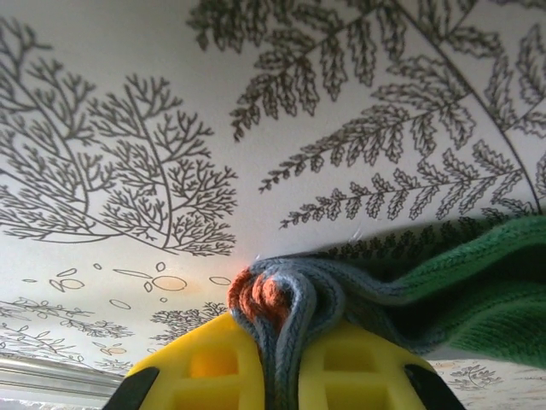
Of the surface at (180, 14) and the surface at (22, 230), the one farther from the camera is the surface at (22, 230).
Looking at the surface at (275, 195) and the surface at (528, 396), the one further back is the surface at (528, 396).
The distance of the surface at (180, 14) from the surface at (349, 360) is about 7 centimetres.
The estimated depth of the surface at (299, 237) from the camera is 7 centimetres.
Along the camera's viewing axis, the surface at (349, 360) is 7 centimetres out.
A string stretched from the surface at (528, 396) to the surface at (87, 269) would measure 40 centimetres.
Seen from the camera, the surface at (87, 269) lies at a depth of 8 centimetres.
